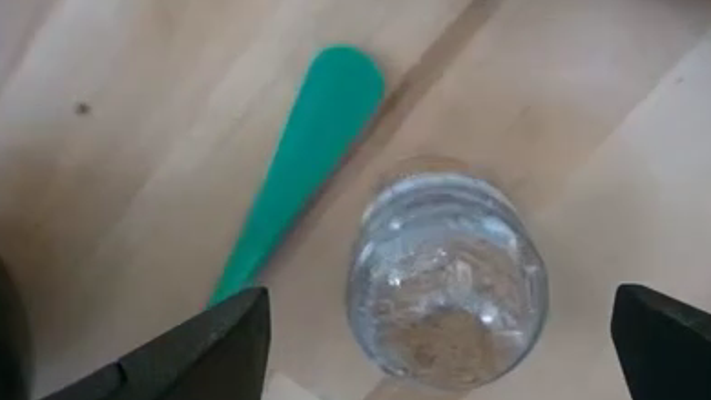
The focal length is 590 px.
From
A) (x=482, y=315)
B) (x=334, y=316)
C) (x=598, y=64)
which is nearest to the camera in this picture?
(x=482, y=315)

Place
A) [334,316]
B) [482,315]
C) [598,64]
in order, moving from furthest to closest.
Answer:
[334,316], [598,64], [482,315]

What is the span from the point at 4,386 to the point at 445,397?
11.3cm

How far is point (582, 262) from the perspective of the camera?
0.16 m

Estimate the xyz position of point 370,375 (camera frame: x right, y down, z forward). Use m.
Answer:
(0.005, 0.051, 0.172)

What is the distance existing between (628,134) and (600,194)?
1.7cm

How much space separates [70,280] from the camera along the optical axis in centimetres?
17.2

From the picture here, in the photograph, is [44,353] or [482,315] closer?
[482,315]

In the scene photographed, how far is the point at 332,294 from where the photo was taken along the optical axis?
6.59 inches

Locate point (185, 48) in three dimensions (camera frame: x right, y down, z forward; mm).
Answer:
(-44, -39, 155)

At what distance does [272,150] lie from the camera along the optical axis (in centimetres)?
15.9

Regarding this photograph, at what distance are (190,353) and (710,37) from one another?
5.63 inches

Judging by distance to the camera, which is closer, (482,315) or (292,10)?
(482,315)

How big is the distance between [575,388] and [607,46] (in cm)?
9.7

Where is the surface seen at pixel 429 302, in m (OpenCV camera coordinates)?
(0.014, 0.019, 0.107)

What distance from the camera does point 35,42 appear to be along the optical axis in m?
0.16

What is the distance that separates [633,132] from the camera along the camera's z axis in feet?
0.49

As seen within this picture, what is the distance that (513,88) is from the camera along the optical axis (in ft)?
0.49

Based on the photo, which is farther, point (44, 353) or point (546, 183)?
point (44, 353)

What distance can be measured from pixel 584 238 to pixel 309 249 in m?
0.08

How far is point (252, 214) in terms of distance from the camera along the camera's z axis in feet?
0.53

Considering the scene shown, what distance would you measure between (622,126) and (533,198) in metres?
0.03

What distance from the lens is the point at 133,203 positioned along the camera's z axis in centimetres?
16.6
